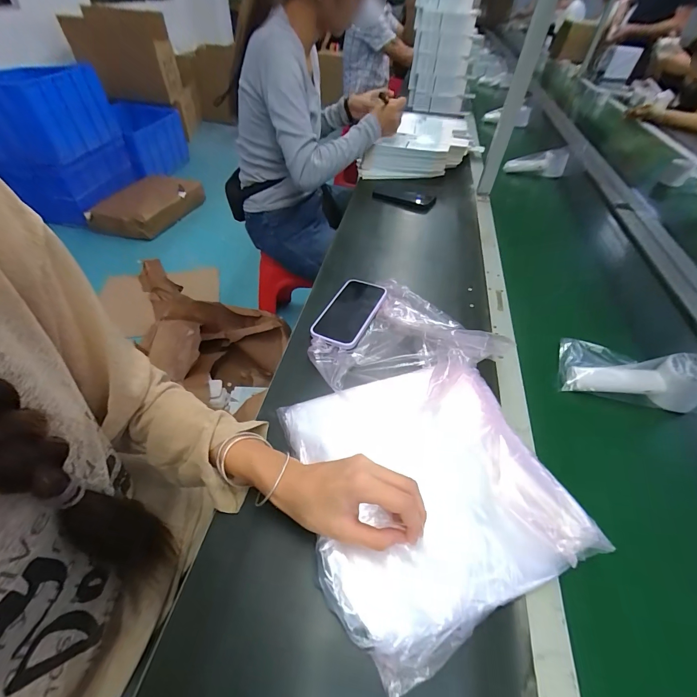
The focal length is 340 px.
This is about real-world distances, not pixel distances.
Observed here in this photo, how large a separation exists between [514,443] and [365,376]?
0.635ft

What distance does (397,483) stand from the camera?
0.299 m

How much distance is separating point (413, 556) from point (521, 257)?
117.6 cm

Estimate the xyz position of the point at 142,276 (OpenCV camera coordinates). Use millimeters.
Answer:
(-842, -293, 1384)

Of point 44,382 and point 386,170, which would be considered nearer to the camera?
point 44,382

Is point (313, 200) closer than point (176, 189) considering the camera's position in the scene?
Yes

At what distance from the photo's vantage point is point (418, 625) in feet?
0.883

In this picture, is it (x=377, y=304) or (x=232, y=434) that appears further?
(x=377, y=304)

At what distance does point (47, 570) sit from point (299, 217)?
0.964 meters

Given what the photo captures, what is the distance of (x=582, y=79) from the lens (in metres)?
2.079

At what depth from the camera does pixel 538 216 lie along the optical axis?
1.079m

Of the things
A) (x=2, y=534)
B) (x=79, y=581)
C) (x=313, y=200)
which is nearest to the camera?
(x=2, y=534)

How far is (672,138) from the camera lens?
4.480ft

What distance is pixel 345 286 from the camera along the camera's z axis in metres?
0.593

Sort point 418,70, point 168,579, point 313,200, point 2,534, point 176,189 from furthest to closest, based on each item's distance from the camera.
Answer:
point 176,189 > point 418,70 > point 313,200 > point 168,579 > point 2,534

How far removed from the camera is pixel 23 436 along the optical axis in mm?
203

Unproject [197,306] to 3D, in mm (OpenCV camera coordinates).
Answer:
(-568, -156, 1274)

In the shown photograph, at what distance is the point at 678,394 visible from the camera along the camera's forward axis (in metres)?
0.429

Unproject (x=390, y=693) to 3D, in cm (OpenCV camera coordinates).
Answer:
(3.3, 26.7, 26.4)

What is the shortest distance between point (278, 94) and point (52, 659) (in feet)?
3.003

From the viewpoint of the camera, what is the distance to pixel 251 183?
3.094ft

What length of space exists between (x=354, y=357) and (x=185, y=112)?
258.7 centimetres

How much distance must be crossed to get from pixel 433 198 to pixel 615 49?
6.330ft
